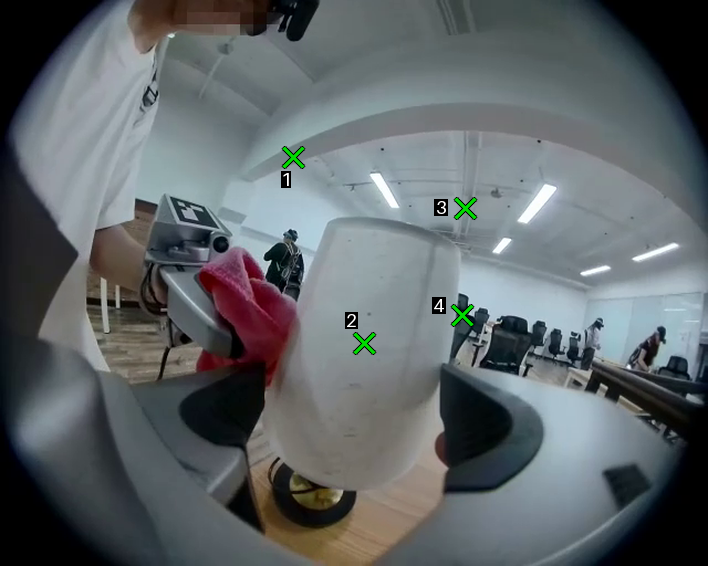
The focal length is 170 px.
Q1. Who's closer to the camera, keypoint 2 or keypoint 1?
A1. Keypoint 2.

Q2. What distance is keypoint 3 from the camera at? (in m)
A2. 3.25 meters.

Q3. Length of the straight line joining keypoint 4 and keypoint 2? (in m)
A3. 1.70 meters.

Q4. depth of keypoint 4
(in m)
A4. 1.39 meters.

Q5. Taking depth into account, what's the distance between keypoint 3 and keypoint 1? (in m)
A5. 3.69 meters.

